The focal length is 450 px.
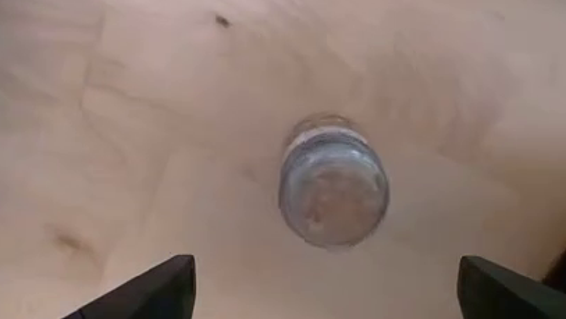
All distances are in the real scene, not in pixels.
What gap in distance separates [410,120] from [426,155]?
0.059ft

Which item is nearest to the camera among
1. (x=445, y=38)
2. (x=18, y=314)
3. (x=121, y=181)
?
(x=445, y=38)

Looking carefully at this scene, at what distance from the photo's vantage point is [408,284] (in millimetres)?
228

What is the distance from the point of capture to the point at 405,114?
0.203m

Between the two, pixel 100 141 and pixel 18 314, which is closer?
pixel 100 141

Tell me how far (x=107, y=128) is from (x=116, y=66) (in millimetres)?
29

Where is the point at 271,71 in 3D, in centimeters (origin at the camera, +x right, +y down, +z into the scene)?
(-0.5, -3.8, 20.0)

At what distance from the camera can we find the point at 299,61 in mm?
198

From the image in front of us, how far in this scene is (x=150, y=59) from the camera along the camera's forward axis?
0.200 m

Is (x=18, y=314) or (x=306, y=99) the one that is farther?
(x=18, y=314)

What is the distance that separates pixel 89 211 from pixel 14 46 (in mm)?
80

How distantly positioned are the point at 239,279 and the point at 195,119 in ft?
0.278

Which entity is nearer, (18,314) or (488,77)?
(488,77)

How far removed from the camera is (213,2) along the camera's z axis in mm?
192

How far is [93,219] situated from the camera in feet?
0.730

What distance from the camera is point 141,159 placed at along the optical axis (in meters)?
0.213

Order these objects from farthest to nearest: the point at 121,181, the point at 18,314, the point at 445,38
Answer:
the point at 18,314, the point at 121,181, the point at 445,38

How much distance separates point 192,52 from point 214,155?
46mm

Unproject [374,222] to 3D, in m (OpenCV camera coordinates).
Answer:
(0.033, 0.022, 0.160)

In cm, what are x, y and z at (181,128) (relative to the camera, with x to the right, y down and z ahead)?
(-4.6, -1.4, 20.8)

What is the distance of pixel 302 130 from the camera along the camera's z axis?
20.6 centimetres

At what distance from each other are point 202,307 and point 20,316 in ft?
0.333

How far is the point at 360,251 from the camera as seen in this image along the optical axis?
223mm
